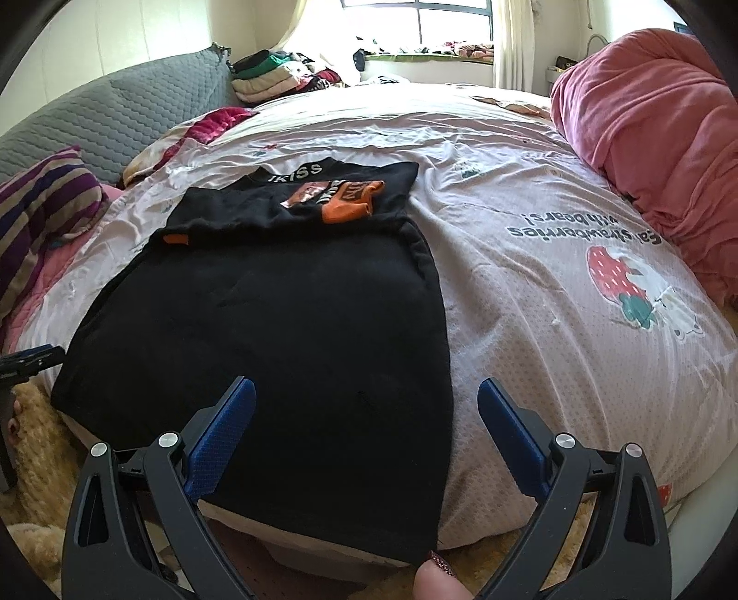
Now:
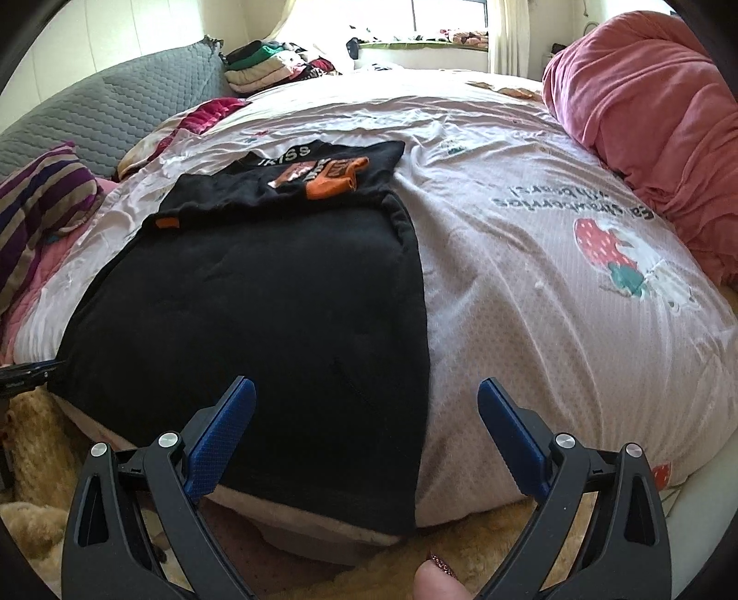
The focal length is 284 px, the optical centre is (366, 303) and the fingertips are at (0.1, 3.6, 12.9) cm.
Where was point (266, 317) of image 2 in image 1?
[285, 349]
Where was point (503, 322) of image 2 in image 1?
[524, 361]
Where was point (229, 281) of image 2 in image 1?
[244, 308]
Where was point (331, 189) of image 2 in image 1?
[348, 214]
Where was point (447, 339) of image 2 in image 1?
[470, 379]
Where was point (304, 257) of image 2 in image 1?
[323, 287]
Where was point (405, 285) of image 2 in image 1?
[427, 322]
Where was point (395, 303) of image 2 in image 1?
[418, 341]
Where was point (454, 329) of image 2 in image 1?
[477, 369]
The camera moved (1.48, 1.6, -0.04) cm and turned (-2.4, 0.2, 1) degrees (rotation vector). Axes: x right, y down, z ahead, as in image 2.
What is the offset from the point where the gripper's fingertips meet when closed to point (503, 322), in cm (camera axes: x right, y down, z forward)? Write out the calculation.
In image 1: (524, 361)
Lens distortion: too large to triangulate
Estimated depth: about 14.7 cm
Right of the camera: about 7.8 cm
Down from the camera: about 1.1 cm
Offset = (right, down, depth) - fingertips = (7.8, 1.1, 14.7) - (0.1, 3.6, 12.9) = (7.7, -2.5, 1.8) cm
Would closing now pinch that exact spot? no
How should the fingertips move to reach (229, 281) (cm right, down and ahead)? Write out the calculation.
In image 1: (244, 308)
Lens distortion: too large to triangulate
Estimated depth: about 22.4 cm
Right of the camera: about -11.8 cm
Down from the camera: about -1.8 cm
Offset = (right, down, depth) - fingertips = (-11.8, -1.8, 22.4) - (0.1, 3.6, 12.9) = (-11.9, -5.4, 9.5) cm
Would closing now pinch that exact spot? no
